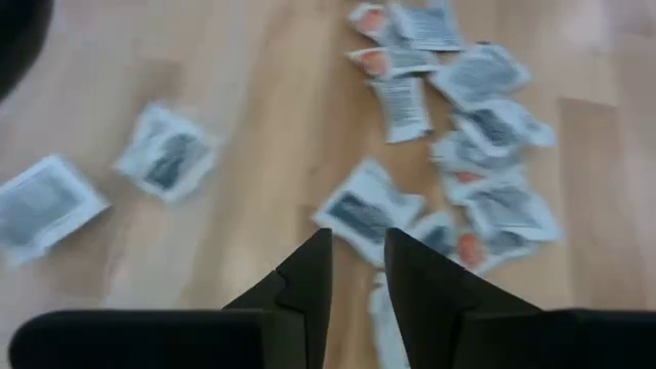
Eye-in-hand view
**Tell me the distance from the viewpoint to pixel (64, 208). Use centimetres. Just the number.**
18.1

**Depth of pixel (614, 211) from the viewer? Use centimetres. Just the number.**
20.9

**pixel (195, 132) or pixel (421, 320) nearer to camera**
pixel (421, 320)

**Depth to pixel (222, 108), please. Use centimetres. Just the number.**
21.4

